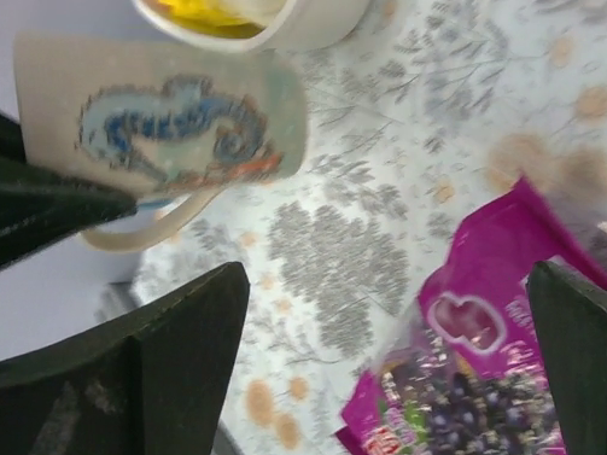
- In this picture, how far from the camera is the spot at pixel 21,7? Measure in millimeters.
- Maybe 508 millimeters.
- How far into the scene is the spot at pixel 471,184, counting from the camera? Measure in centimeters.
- Maybe 31 centimeters.
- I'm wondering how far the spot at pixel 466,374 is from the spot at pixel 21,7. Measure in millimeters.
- Around 504 millimeters.
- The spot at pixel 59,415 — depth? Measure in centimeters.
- I'd say 7 centimeters.
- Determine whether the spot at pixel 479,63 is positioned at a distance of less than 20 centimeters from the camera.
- no
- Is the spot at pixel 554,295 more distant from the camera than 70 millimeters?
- yes
